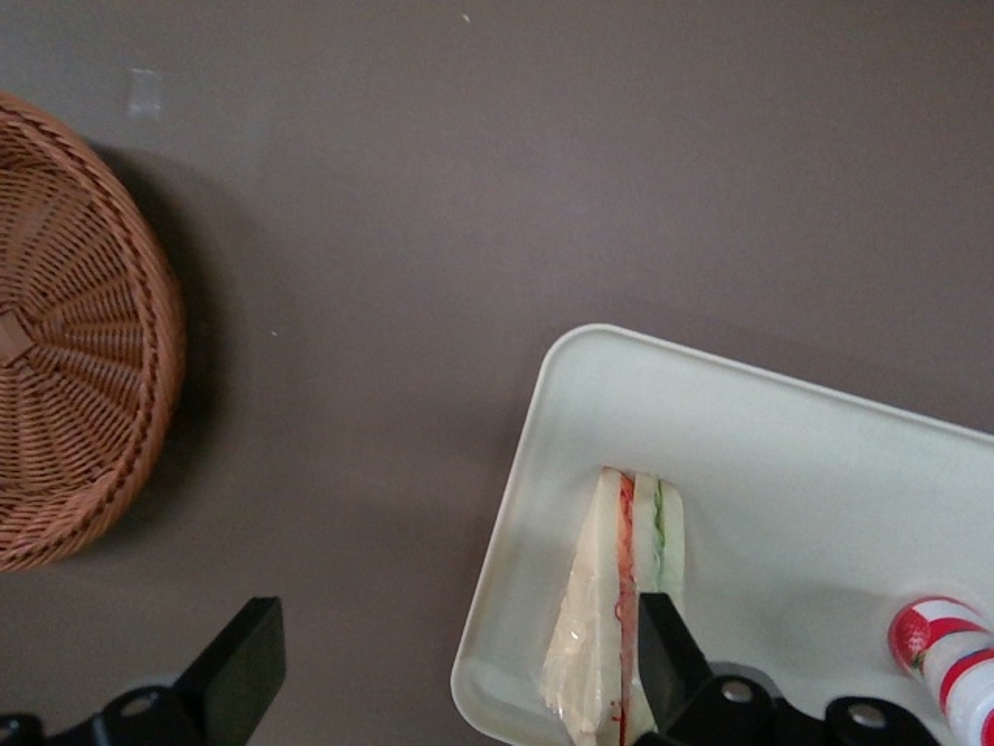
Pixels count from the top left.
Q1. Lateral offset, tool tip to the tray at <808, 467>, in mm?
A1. right: 184 millimetres

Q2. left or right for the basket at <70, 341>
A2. left

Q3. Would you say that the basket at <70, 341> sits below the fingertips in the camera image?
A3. no

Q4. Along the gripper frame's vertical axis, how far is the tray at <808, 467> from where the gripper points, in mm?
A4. down: 23 millimetres

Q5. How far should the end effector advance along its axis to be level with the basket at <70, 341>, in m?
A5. 0.238 metres

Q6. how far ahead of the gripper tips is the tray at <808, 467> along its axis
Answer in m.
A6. 0.168 metres

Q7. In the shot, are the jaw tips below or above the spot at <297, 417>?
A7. below

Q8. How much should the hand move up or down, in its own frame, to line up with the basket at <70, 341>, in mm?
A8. up: 41 millimetres

